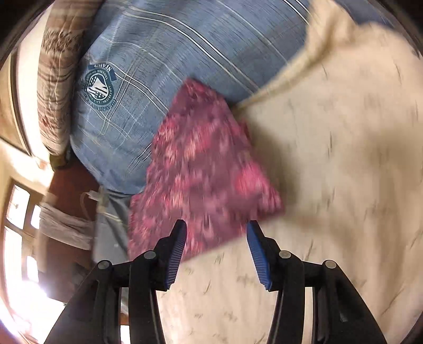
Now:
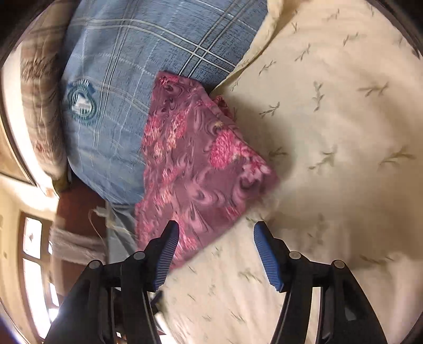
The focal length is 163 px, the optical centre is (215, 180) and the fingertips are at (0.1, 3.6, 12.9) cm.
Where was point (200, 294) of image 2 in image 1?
[193, 293]
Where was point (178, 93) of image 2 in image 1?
[201, 103]
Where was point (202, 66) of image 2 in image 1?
[229, 82]
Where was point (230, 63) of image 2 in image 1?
[256, 86]
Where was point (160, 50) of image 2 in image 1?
[192, 56]
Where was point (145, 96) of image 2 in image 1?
[167, 97]
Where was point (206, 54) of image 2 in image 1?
[235, 71]
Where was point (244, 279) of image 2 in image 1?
[241, 283]
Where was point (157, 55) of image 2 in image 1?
[188, 60]
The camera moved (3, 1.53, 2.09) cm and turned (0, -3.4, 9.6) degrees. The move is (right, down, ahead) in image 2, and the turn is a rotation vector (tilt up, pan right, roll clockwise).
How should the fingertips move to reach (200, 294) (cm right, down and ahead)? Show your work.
Same point in image 1: (193, 293)
Lens distortion: too large to triangulate
Estimated depth ≈ 19.3 cm
Right of the camera ≈ -2.1 cm
Down from the camera ≈ 16.5 cm
From the fingertips = (right, down, depth) - fingertips = (-2.1, 16.5, 19.3) - (0.1, 3.6, 12.9) = (-2.2, 12.9, 6.4) cm
If I closed now, would that point be between the fingertips? no
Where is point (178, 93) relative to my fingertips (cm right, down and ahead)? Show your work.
Same point in image 1: (201, 103)
Lens distortion: too large to triangulate
Estimated depth ≈ 22.4 cm
Right of the camera ≈ -5.8 cm
Down from the camera ≈ -13.6 cm
From the fingertips = (right, down, depth) - fingertips = (-5.8, -13.6, 22.4) - (0.1, 3.6, 12.9) = (-5.9, -17.2, 9.5) cm
If I closed now, would that point be between the fingertips? no
